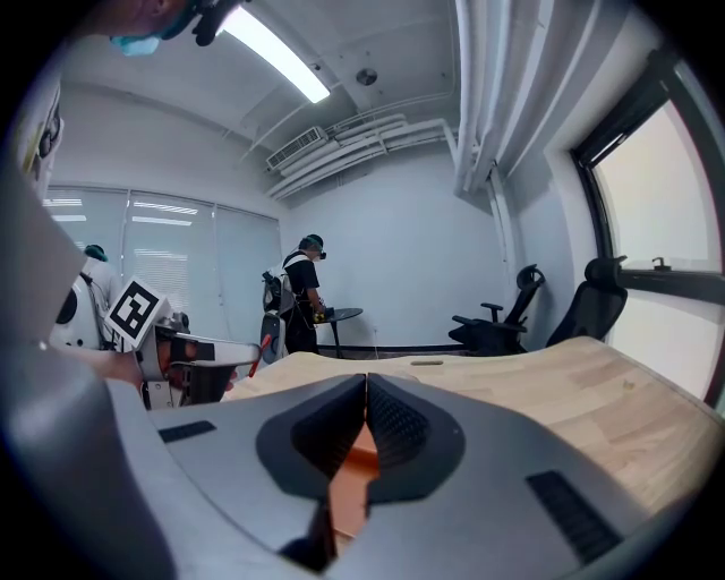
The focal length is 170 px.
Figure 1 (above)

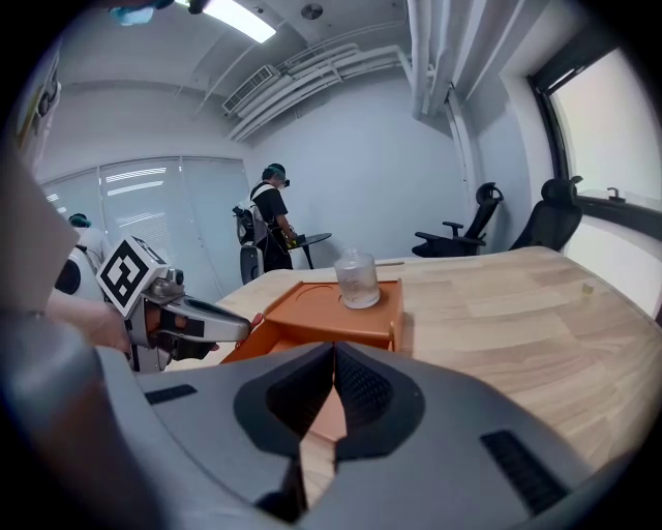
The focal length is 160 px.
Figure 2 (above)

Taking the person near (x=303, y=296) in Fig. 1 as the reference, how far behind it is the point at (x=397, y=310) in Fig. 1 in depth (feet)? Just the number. 2.8
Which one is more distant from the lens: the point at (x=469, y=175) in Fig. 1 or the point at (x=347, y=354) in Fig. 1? point at (x=347, y=354) in Fig. 1
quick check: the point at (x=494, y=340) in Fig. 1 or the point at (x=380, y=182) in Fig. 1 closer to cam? point at (x=494, y=340) in Fig. 1
